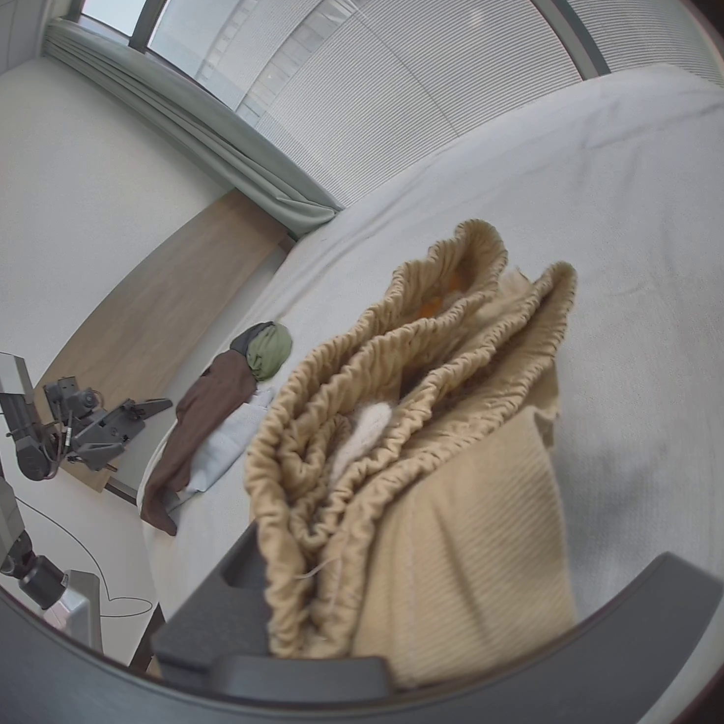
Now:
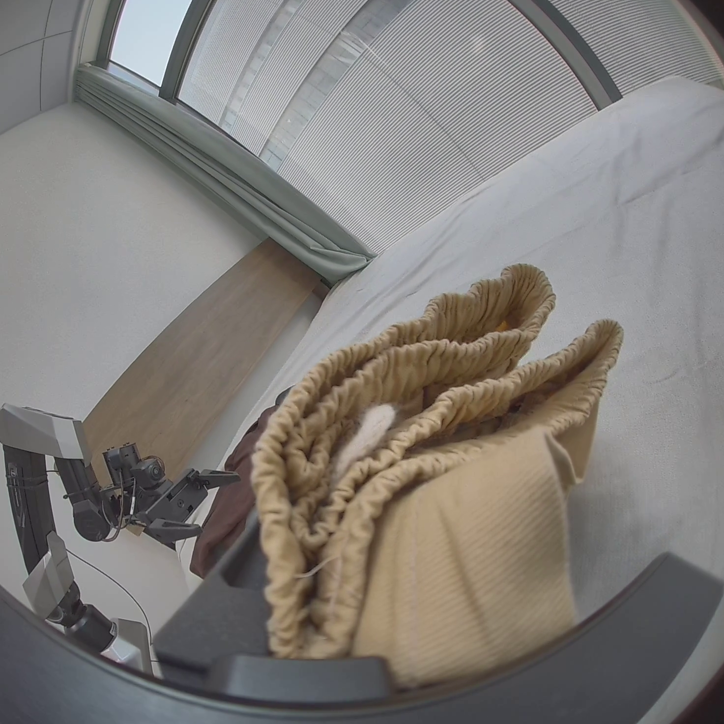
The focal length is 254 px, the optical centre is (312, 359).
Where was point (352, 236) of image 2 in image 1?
[321, 189]
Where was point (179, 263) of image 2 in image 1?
[140, 213]
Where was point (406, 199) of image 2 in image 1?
[378, 153]
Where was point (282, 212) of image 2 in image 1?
[249, 160]
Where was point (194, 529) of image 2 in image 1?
[116, 447]
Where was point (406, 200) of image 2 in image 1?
[378, 153]
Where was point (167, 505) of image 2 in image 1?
[99, 432]
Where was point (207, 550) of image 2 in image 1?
[153, 492]
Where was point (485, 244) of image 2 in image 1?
[448, 187]
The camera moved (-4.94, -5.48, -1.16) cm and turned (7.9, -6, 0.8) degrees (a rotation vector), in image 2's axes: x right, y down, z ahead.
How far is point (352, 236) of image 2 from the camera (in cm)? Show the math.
In image 1: (321, 189)
Lens distortion: too large to triangulate
Estimated depth ≈ 120.0 cm
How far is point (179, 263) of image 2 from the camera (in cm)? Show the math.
In image 1: (140, 213)
Lens distortion: too large to triangulate
Estimated depth ≈ 108.6 cm
